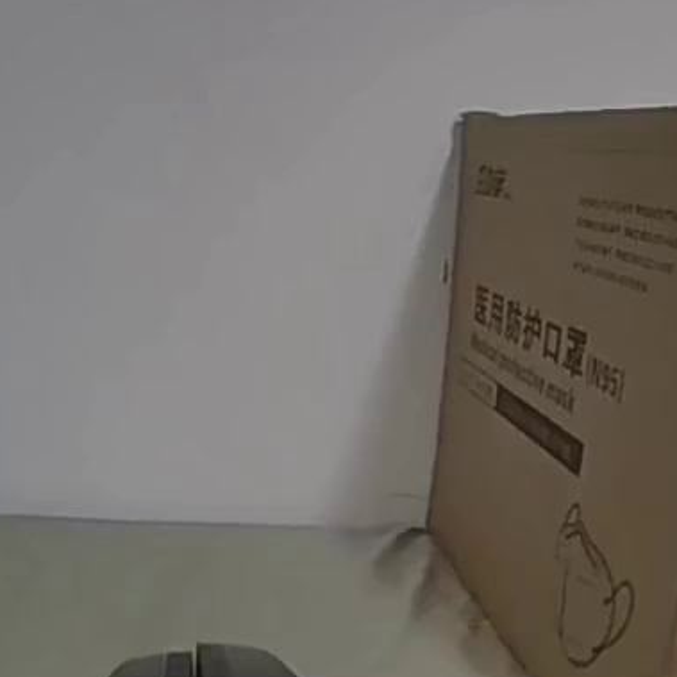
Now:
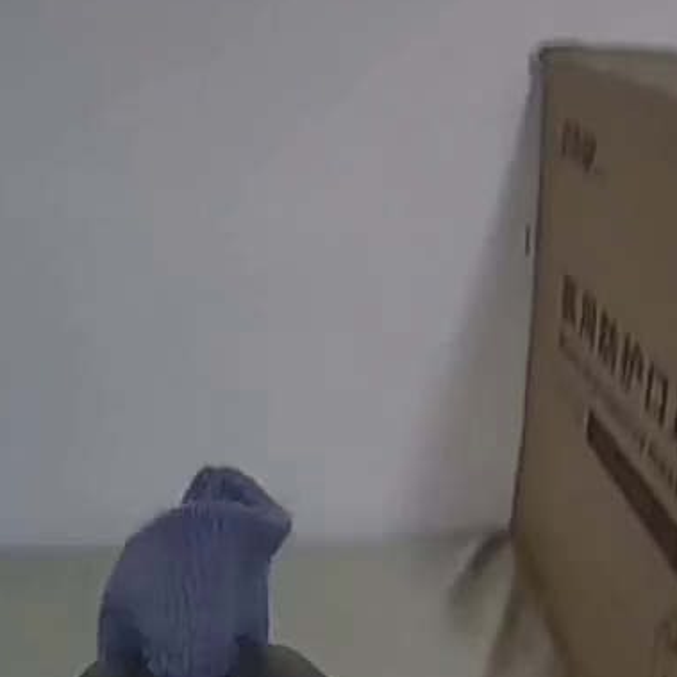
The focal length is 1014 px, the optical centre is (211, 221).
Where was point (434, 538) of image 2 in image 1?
[361, 529]
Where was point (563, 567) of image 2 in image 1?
[474, 536]
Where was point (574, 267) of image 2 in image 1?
[484, 277]
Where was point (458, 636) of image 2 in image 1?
[382, 590]
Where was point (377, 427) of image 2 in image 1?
[311, 426]
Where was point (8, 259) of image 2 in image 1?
[10, 252]
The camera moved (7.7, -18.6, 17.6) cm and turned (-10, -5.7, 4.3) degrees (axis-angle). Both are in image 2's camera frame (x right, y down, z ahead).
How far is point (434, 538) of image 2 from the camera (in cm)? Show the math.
In image 1: (361, 529)
Lens distortion: too large to triangulate
Estimated depth: about 100.1 cm
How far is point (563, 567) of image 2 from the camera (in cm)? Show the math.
In image 1: (474, 536)
Lens distortion: too large to triangulate
Estimated depth: about 83.2 cm
